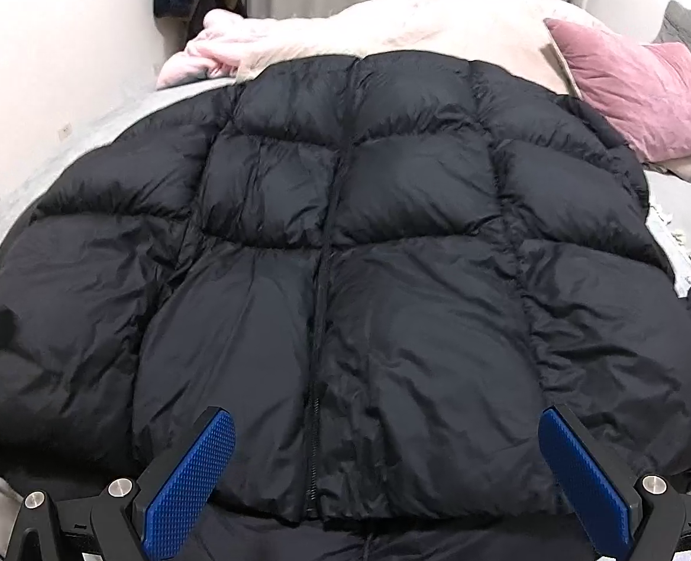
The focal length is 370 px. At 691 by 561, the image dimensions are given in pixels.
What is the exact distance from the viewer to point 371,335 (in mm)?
227

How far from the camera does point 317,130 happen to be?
1.252 feet

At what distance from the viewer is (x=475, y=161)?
311 millimetres

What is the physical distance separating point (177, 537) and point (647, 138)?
1057 millimetres

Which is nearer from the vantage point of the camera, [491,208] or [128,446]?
[128,446]

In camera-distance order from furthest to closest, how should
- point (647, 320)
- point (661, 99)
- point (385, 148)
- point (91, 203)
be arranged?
point (661, 99)
point (385, 148)
point (91, 203)
point (647, 320)

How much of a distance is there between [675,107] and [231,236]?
1.11 metres

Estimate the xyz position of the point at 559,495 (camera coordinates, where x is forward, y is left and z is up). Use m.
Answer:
(0.149, -0.114, -0.119)

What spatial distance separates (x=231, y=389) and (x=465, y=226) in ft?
0.69

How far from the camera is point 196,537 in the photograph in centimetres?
16.5

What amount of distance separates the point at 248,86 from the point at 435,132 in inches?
10.03

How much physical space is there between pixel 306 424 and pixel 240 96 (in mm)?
394

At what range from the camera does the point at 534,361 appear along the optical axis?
0.20 m

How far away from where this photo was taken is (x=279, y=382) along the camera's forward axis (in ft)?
0.74

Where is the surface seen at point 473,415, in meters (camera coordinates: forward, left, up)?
(0.179, -0.068, -0.074)

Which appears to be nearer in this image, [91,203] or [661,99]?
[91,203]

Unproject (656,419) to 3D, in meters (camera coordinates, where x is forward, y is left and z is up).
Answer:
(0.143, -0.181, -0.081)

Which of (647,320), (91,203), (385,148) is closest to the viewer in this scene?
(647,320)

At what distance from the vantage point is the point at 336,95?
416 mm

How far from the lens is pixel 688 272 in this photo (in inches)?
15.87

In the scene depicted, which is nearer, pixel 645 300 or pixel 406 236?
pixel 645 300

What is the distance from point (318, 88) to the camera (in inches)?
16.34

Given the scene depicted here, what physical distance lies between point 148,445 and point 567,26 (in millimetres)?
1100
